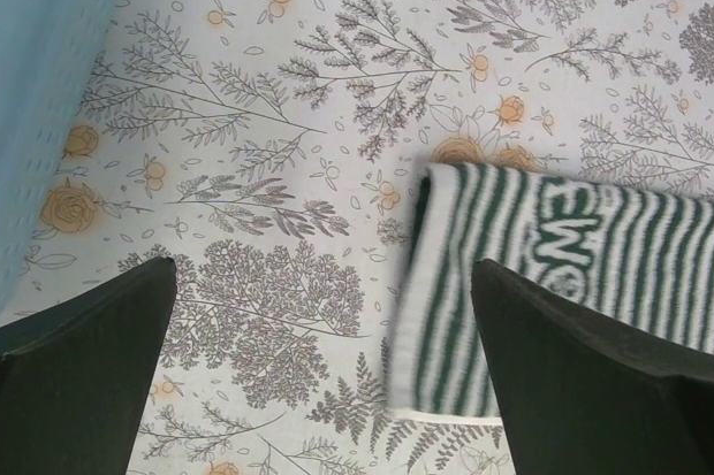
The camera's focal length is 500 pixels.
Q: Suppose a robot must pull the striped towel at (693, 267), not push it, so it lines up with the image centre. Which side of the striped towel at (693, 267) should the gripper hold, right or left?
A: left
Q: If someone accidentally deleted half the image and the part of the striped towel at (693, 267) survived, which half went, right or left?
A: left
